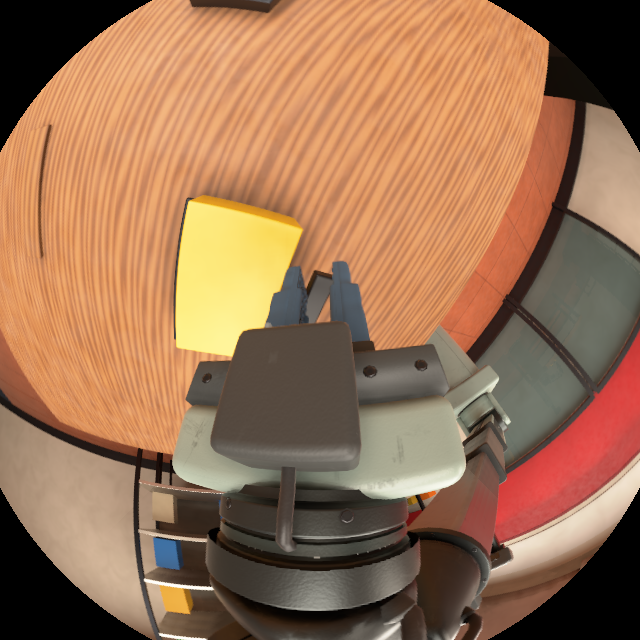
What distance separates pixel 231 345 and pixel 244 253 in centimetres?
10.7

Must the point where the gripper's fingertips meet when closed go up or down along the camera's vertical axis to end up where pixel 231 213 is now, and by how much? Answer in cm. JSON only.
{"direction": "up", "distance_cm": 5.5}

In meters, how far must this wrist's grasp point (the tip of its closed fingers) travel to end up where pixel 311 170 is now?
0.123

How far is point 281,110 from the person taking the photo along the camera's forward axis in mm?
135

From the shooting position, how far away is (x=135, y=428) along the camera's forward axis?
369 millimetres

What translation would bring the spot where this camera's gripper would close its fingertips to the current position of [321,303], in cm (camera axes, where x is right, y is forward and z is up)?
(0.2, 4.6, -1.4)

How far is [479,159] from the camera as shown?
193mm

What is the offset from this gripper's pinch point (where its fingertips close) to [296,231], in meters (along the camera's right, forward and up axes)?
(-0.019, 0.016, 0.045)

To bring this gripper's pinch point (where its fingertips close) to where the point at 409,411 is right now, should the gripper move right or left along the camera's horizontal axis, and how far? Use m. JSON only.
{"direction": "right", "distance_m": 0.026}

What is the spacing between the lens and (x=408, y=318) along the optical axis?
1.150 feet

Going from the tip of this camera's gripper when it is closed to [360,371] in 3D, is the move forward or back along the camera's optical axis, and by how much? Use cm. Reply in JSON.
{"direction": "back", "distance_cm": 8.6}

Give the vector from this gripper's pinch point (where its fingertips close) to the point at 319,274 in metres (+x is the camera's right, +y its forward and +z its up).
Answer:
(0.000, 0.028, 0.010)

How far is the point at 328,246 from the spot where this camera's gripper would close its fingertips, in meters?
0.101

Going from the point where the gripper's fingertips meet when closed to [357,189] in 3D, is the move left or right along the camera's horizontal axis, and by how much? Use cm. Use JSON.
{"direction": "right", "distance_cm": 4.1}

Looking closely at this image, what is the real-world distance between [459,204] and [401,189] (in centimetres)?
10.8

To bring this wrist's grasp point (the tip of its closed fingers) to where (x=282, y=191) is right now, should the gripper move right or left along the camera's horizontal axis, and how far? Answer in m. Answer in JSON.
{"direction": "left", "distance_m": 0.037}

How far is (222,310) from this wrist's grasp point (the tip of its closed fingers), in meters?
0.106

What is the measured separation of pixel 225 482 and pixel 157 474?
113.80 inches

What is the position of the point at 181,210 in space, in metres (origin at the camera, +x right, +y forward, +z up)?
(-0.140, 0.169, 0.110)

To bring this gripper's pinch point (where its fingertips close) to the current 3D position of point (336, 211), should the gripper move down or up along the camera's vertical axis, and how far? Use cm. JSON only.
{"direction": "up", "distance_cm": 8.8}
